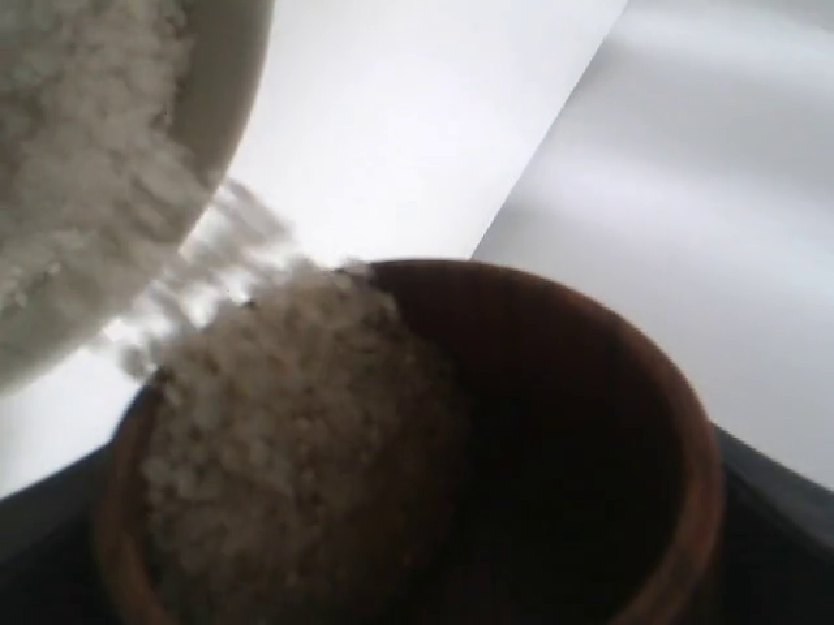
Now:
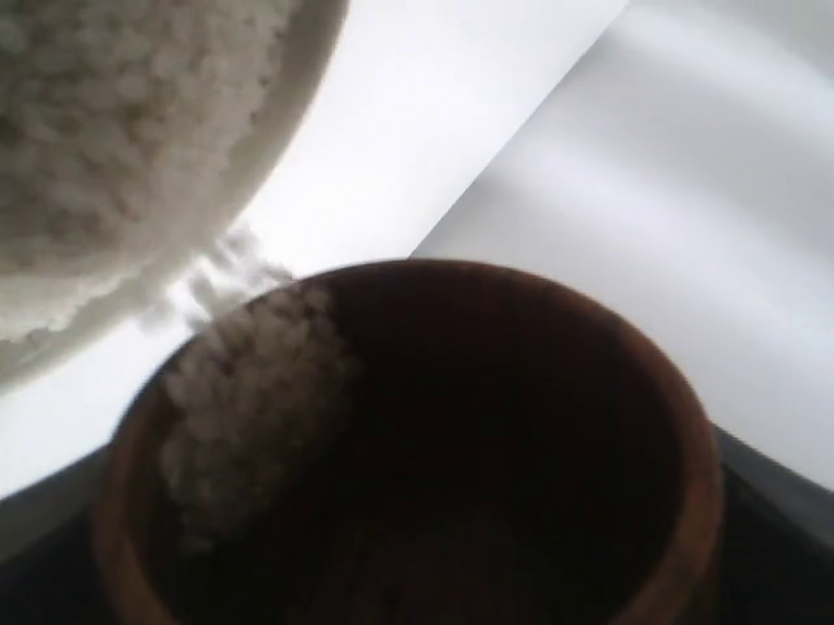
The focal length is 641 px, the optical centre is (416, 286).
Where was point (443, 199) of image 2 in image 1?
[473, 228]
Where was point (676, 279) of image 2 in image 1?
[739, 267]
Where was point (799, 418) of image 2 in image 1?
out of view
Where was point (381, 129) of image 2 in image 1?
[389, 150]
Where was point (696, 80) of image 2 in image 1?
[713, 63]
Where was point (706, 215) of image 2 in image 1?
[756, 195]
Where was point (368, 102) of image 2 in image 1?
[369, 119]
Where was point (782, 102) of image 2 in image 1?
[810, 66]
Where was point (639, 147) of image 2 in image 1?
[668, 141]
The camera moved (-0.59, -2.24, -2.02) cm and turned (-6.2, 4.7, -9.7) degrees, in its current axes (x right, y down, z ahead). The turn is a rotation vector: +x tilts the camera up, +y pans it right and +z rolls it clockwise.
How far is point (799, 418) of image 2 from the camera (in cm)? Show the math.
Same point in image 1: out of view, so can't triangulate
Depth ≈ 45.1 cm
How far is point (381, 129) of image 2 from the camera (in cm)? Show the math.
Same point in image 1: (389, 150)
Lens distortion: small
Corrected for the turn = (389, 150) rotated by (6.2, -4.7, 9.7) degrees = (365, 68)
Parallax in y = 68 − 129 = -61 px
Pixels from centre = 68 − 286 = -218 px
Depth = (focal length × move down − pixels from centre × move ahead) ÷ parallax = (641 × (-2.24) − (-218) × (-2.02)) ÷ (-61) = (-1435.84 − 440.36) ÷ (-61) = -1876.2 ÷ (-61) = 30.8 cm
